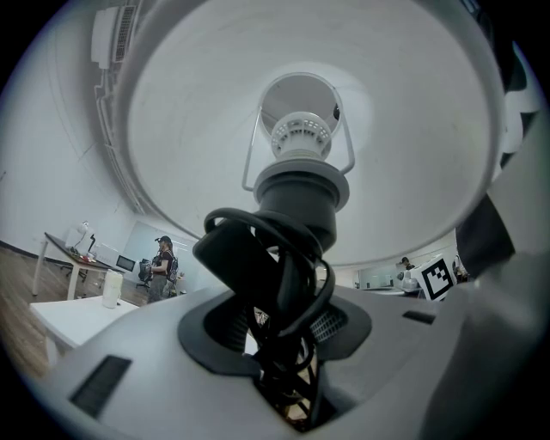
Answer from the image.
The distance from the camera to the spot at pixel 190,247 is 15.8 feet.
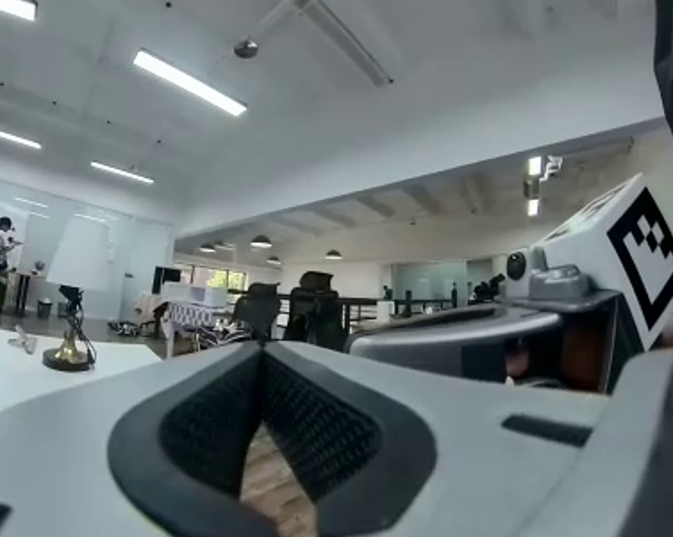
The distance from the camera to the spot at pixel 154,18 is 5.2 feet.
